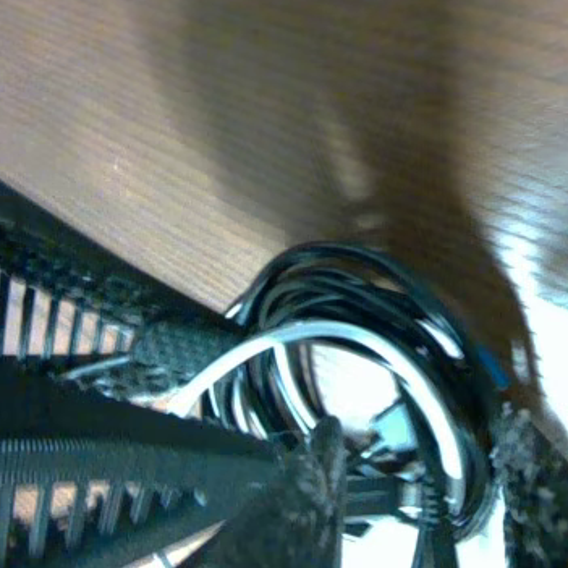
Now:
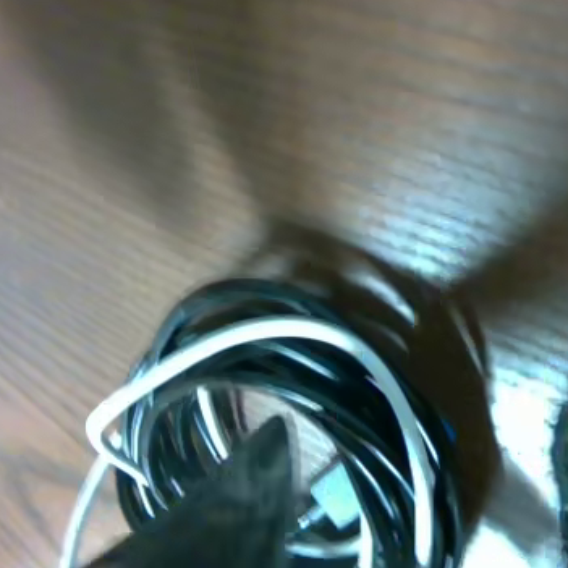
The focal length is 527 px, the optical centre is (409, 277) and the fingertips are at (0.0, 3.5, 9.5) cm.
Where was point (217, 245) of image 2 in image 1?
[319, 204]
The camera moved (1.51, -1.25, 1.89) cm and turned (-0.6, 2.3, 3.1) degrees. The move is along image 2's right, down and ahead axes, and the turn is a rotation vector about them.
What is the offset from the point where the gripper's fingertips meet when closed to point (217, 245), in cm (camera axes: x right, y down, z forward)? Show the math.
Same point in image 1: (319, 204)
Lens distortion: small
Corrected for the turn = (319, 204) rotated by (0.6, -2.3, -3.1) degrees = (293, 203)
Disparity in x = 293 − 217 = 76 px
Pixels from centre = 293 − 409 = -116 px
Depth = (focal length × move right − pixels from centre × move ahead) / disparity = (527 × 1.51 − (-116) × 1.89) / 76 = (795.77 − (-219.24)) / 76 = 1015.01 / 76 = 13.4 cm
Right of the camera = (x − centre x) × depth / focal length = (217 − 409) × 13.4 / 527 = -4.9 cm
Down from the camera = (y − centre y) × depth / focal length = (245 − 277) × 13.4 / 527 = -0.8 cm
Offset = (right, down, depth) − fingertips = (-4.9, -0.8, 13.4) − (0.0, 3.5, 9.5) = (-4.9, -4.3, 3.9) cm
Would closing now pinch that exact spot? no
